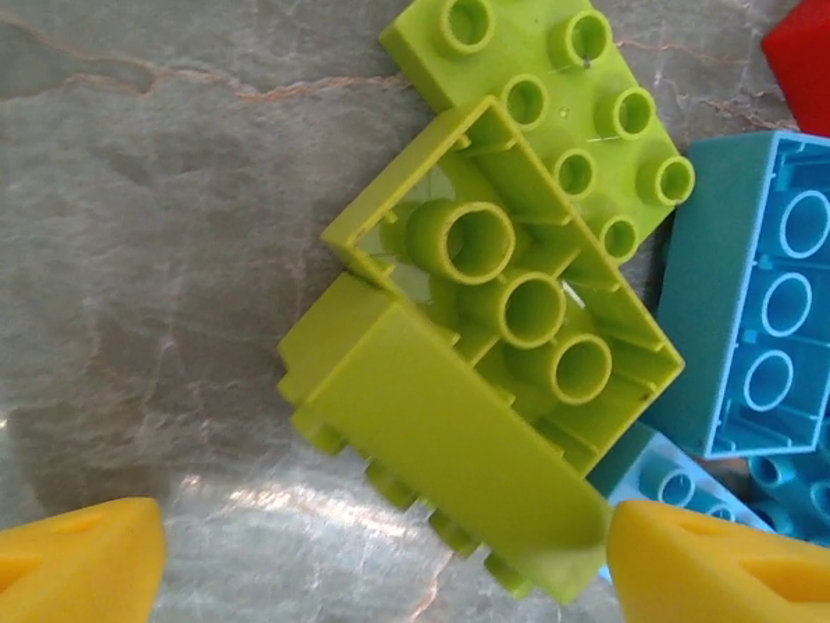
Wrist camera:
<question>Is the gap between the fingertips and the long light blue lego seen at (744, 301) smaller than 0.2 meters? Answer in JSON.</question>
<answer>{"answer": true}</answer>
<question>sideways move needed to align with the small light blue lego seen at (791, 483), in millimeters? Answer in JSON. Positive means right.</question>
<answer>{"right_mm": 100}</answer>
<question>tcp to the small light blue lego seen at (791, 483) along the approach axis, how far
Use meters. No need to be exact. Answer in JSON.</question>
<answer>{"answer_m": 0.04}</answer>
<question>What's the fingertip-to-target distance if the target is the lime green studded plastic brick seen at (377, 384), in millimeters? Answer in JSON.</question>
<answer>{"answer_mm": 31}</answer>
